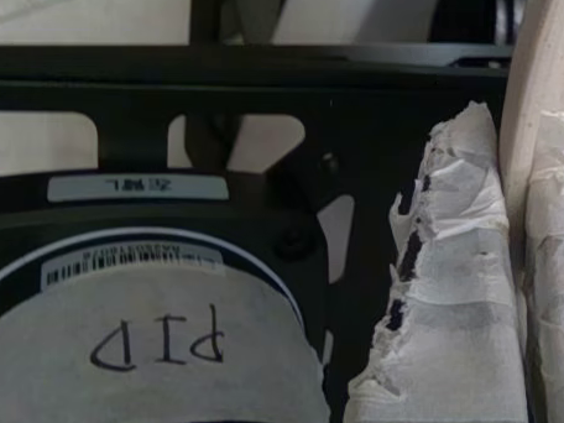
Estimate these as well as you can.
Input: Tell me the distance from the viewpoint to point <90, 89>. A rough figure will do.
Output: 206 millimetres.
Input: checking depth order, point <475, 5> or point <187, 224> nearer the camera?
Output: Point <187, 224>.
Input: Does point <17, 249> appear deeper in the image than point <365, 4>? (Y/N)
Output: N.
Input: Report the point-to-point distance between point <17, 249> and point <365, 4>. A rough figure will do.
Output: 319 millimetres.
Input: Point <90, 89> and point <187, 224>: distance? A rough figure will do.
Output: 40 millimetres.
